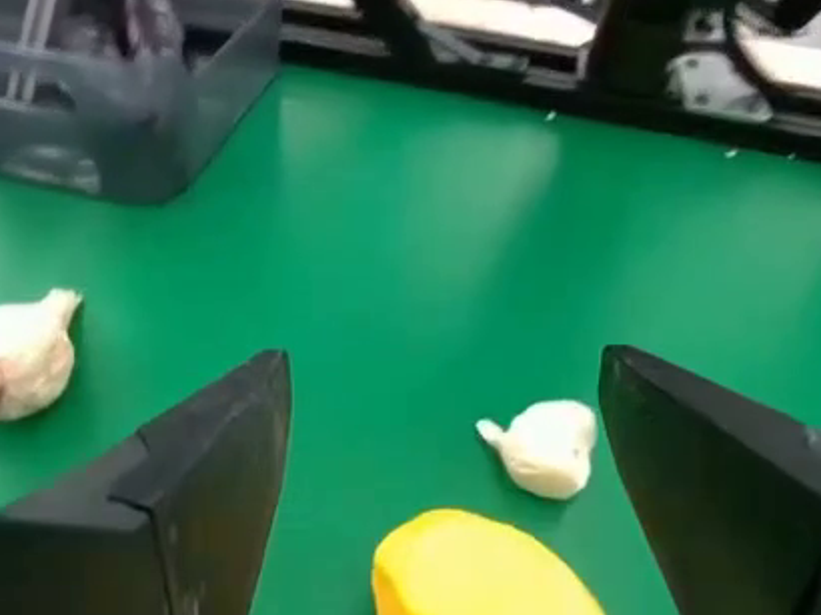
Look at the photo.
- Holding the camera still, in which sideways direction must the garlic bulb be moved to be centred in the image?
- left
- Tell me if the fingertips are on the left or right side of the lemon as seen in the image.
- left
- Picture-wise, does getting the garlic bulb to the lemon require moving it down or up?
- down
